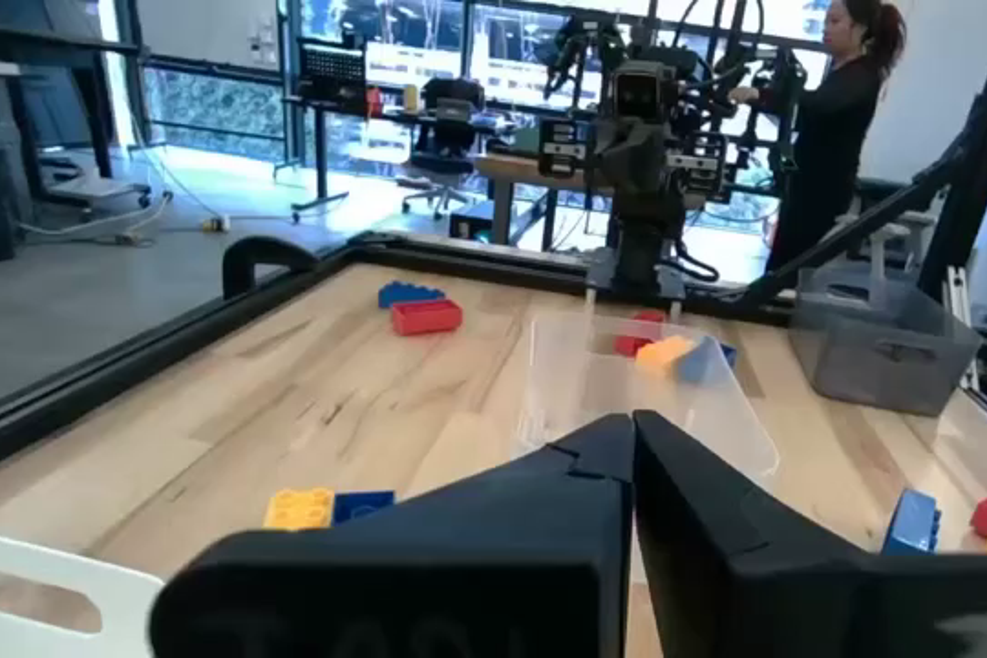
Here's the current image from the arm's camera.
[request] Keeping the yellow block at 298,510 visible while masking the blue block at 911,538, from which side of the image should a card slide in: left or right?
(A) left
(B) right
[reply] B
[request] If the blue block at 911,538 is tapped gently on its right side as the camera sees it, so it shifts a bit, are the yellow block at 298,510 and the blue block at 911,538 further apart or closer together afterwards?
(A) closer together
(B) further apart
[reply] A
